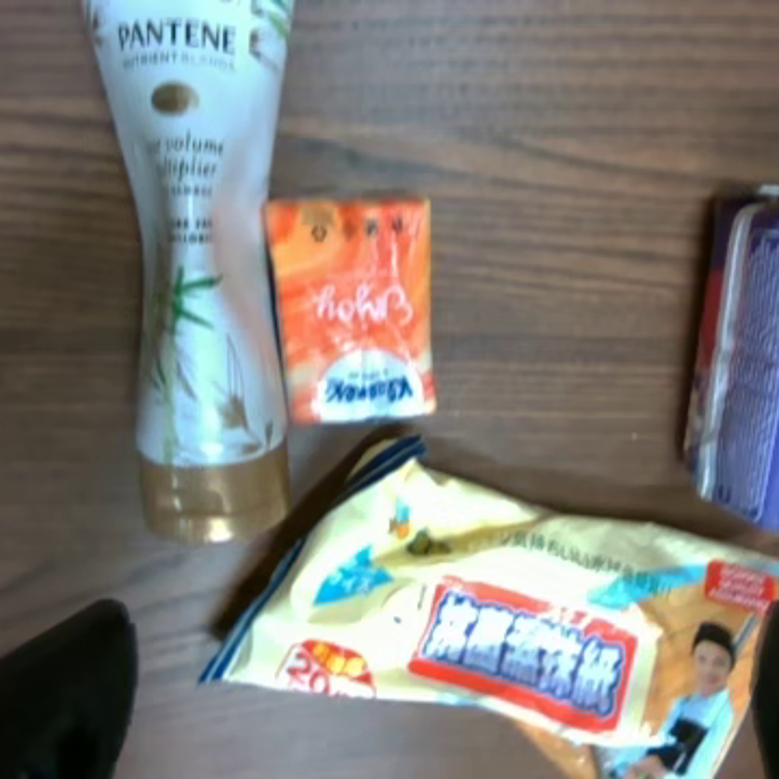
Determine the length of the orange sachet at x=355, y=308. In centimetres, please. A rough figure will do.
7 centimetres end to end.

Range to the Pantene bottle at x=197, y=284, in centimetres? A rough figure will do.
Around 19 centimetres.

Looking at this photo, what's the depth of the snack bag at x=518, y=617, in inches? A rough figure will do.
It's roughly 11 inches from the lens.

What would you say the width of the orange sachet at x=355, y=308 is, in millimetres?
49 millimetres

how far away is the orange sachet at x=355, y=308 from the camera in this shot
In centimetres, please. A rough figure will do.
The depth is 22 centimetres.

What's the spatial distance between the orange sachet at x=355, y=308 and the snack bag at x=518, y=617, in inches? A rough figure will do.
That's roughly 5 inches.

